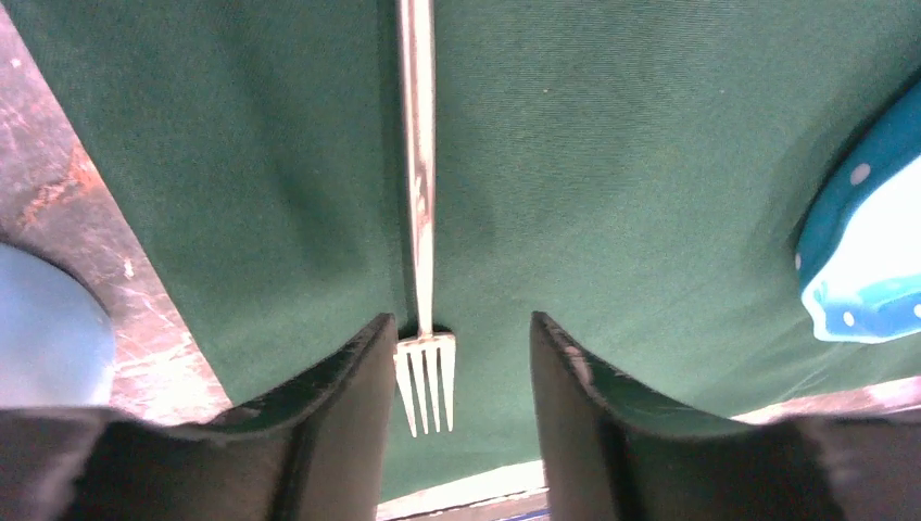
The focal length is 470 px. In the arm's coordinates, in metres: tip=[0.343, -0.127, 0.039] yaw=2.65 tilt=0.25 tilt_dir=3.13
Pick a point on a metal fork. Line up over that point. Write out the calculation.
Metal fork: at (420, 350)
Going straight down, the gripper lands at: (447, 269)
Offset right in the image ~ -0.012 m
Offset up in the image ~ -0.043 m
Image right, in the arm's axes = (cos(yaw), sin(yaw)) = (cos(2.65), sin(2.65)) = (-0.882, 0.472)
Image up, in the arm's axes = (-sin(yaw), cos(yaw)) = (-0.472, -0.882)
Move = offset right * image right + offset up * image up = -0.012 * (-0.882, 0.472) + (-0.043) * (-0.472, -0.882) = (0.031, 0.032) m
Goal = tip + move = (0.343, -0.127) + (0.031, 0.032) = (0.374, -0.095) m
Distance to move = sqrt(0.031**2 + 0.032**2) = 0.045 m
Already lined up (within 0.02 m)? 0.045 >= 0.02, so no
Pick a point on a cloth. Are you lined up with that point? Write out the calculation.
Cloth: at (651, 122)
Going straight down, the gripper lands at: (447, 269)
Offset right in the image ~ 0.063 m
Offset up in the image ~ 0.051 m
Image right, in the arm's axes = (cos(yaw), sin(yaw)) = (cos(2.65), sin(2.65)) = (-0.882, 0.472)
Image up, in the arm's axes = (-sin(yaw), cos(yaw)) = (-0.472, -0.882)
Move = offset right * image right + offset up * image up = 0.063 * (-0.882, 0.472) + 0.051 * (-0.472, -0.882) = (-0.080, -0.015) m
Goal = tip + move = (0.343, -0.127) + (-0.080, -0.015) = (0.263, -0.142) m
Distance to move = sqrt((-0.080)**2 + (-0.015)**2) = 0.081 m
Lined up (within 0.02 m)? 0.081 >= 0.02, so no
